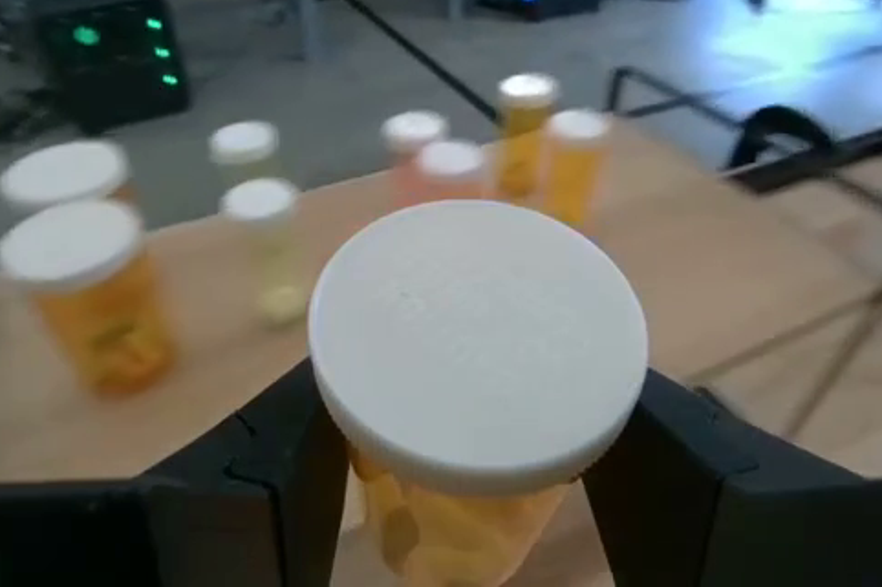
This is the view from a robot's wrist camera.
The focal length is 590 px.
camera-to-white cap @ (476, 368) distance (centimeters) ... 7
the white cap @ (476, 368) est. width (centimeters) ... 4
